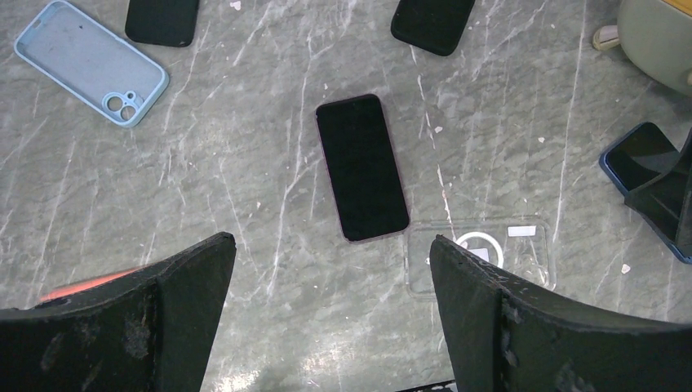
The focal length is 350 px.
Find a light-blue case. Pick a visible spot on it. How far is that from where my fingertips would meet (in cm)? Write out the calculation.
Where the fingertips would meet: at (330, 239), depth ≈ 14.9 cm
Light-blue case: at (85, 57), depth ≈ 37.5 cm
Forward = object depth − fingertip depth = 37.5 − 14.9 = 22.6 cm
Right of the fingertips ≈ -27.4 cm
Down from the fingertips ≈ -16.9 cm
Total distance = √(forward² + right² + down²) = √(22.6² + (-27.4)² + (-16.9)²) = 39.3 cm
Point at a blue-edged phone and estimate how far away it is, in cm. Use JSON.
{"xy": [642, 155], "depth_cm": 37.1}
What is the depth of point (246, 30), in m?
0.383
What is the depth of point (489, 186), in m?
0.372
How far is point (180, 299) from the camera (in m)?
0.101
